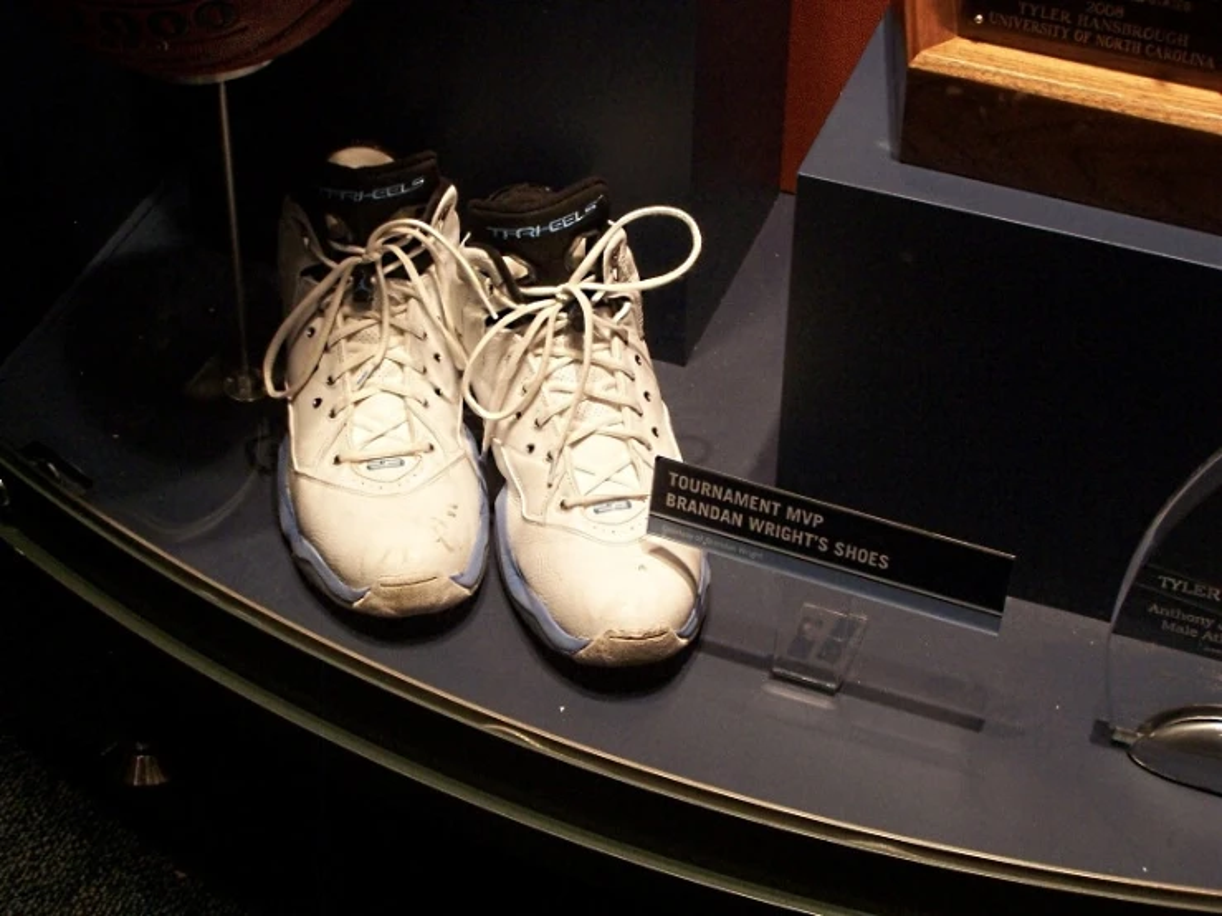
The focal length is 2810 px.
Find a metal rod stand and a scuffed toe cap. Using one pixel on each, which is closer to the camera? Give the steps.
Metal rod stand: at (243, 371), depth ~ 190.0 cm
Scuffed toe cap: at (609, 584), depth ~ 169.3 cm
Depths: 169.3 < 190.0
Closer to the camera: scuffed toe cap
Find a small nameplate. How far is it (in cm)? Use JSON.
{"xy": [825, 538], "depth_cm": 163.6}
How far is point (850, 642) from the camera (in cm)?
174.4
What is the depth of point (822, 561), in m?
1.65
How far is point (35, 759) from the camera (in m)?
1.97
